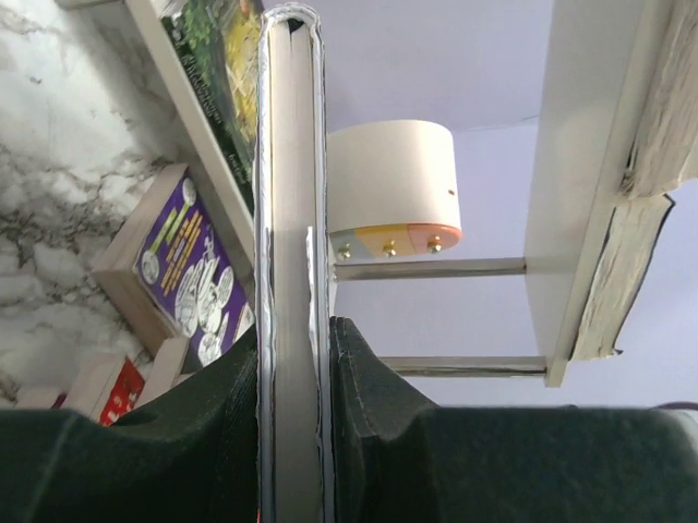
(1) I want to know how far the red book seen at (120,388) is from the camera.
1. 11.8 cm
2. 16.6 cm
3. 33.1 cm
4. 23.4 cm
Solution: 4.
(2) So how far away from us is the surface at (283,156) in this picture?
1. 10.8 cm
2. 6.2 cm
Solution: 1.
(3) Which of the surface at (227,275) and the surface at (57,384) is at the front, depth-wise?
1. the surface at (227,275)
2. the surface at (57,384)
Solution: 2.
(4) Distance of the surface at (164,94) from the lens?
1. 103.6 cm
2. 24.6 cm
3. 39.7 cm
4. 64.2 cm
Solution: 3.
(5) how far away is the surface at (104,226) from the camera in this shot
1. 15.3 cm
2. 7.4 cm
3. 3.6 cm
4. 31.6 cm
Solution: 4.
(6) From this vantage point, how far off is the surface at (182,137)?
1. 25.9 cm
2. 42.3 cm
3. 15.8 cm
Solution: 2.
(7) what is distance of the surface at (203,48) to the camera
1. 14.8 cm
2. 30.7 cm
Solution: 2.
